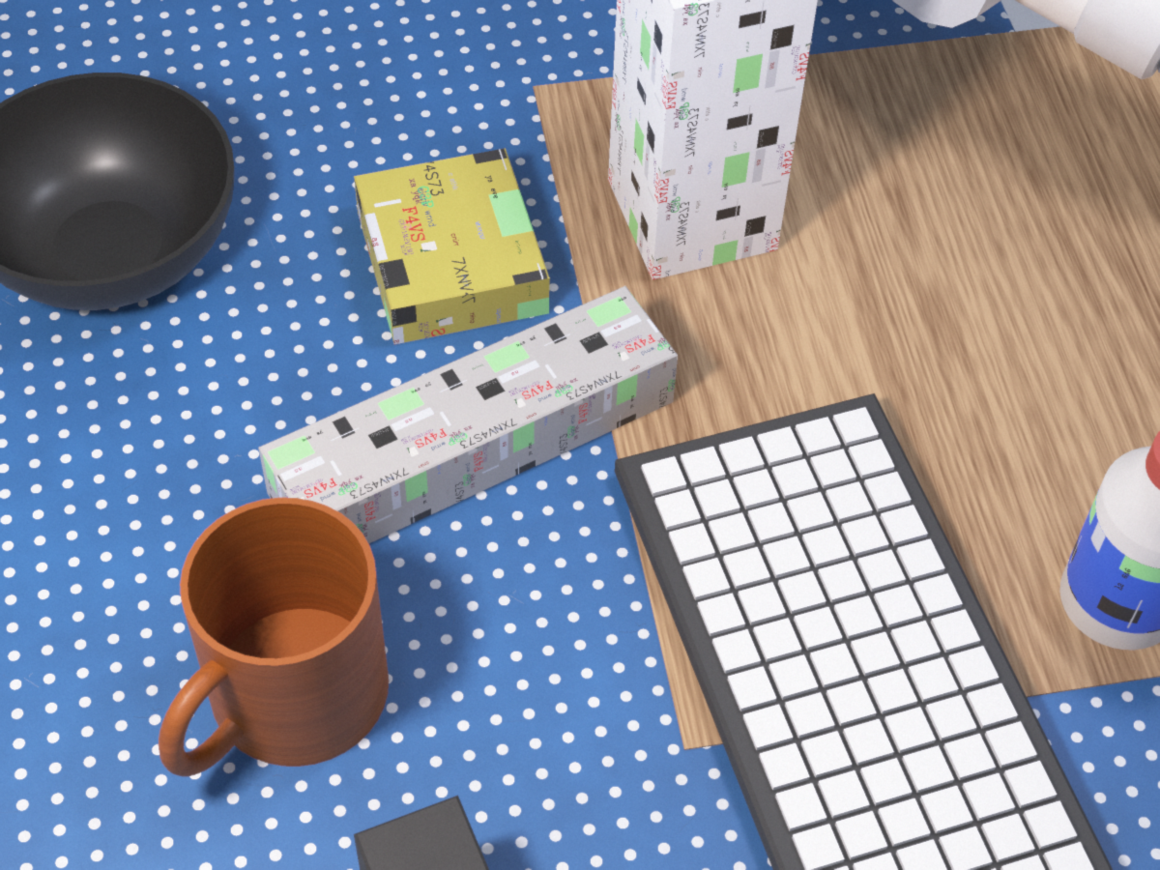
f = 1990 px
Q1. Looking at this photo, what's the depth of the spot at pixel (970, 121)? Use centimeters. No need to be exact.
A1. ~107 cm

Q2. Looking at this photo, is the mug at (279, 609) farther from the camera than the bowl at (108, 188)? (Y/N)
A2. N

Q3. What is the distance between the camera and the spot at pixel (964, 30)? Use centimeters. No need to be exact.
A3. ~111 cm

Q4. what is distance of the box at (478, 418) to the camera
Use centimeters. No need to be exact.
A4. ~90 cm

